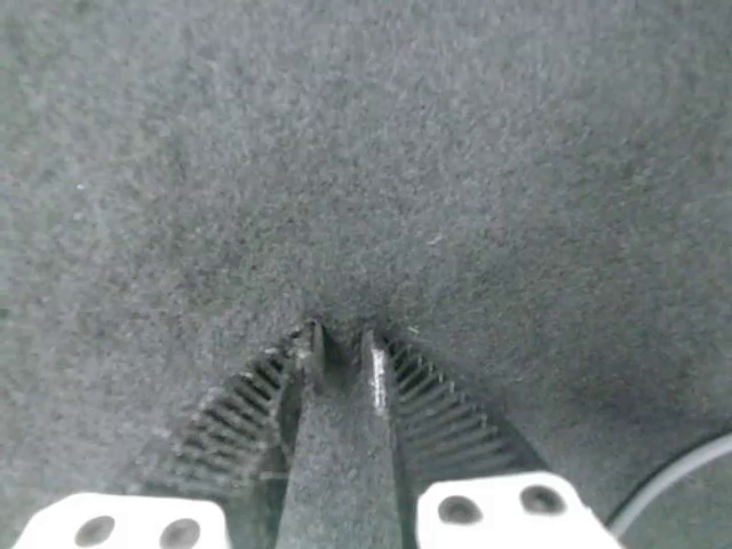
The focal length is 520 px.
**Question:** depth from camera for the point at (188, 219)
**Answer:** It's 12 cm away.

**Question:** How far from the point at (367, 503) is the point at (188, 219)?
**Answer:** About 9 cm, straight-line.

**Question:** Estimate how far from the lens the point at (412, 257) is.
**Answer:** Close to 13 cm.

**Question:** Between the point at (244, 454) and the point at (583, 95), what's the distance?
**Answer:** I'd say 11 cm.

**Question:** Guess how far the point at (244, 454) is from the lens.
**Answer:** I'd say 9 cm.

